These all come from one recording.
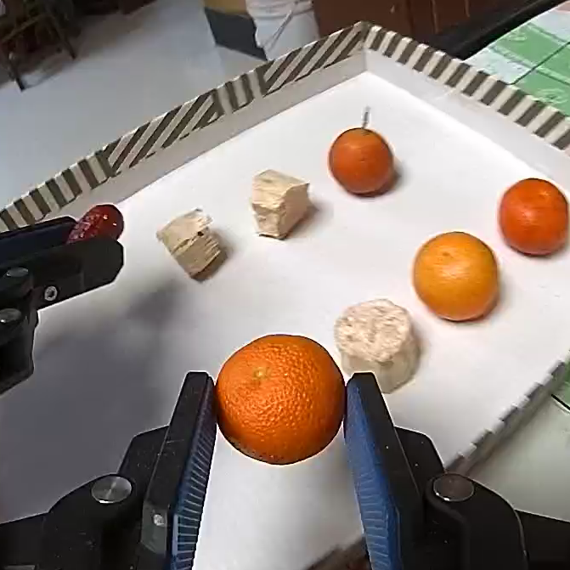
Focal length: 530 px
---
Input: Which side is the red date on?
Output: Left.
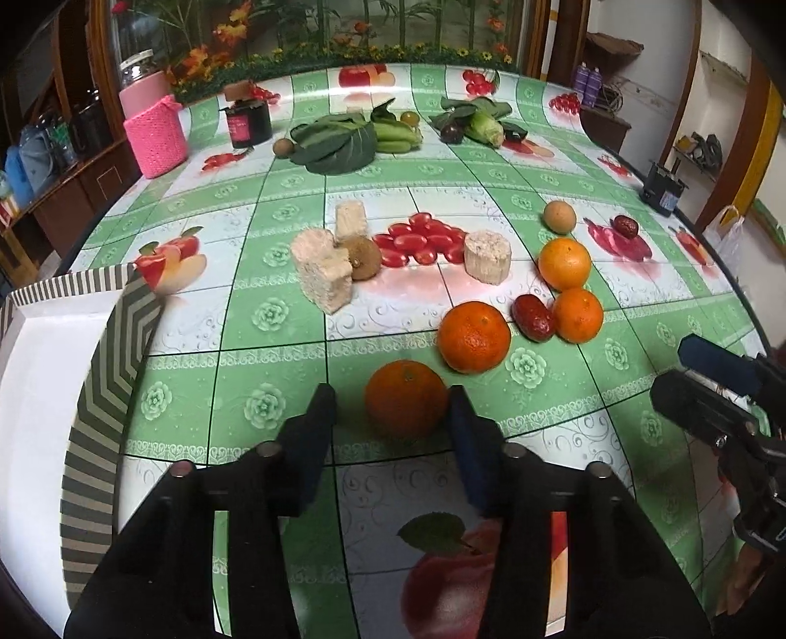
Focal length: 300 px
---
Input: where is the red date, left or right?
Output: Right.
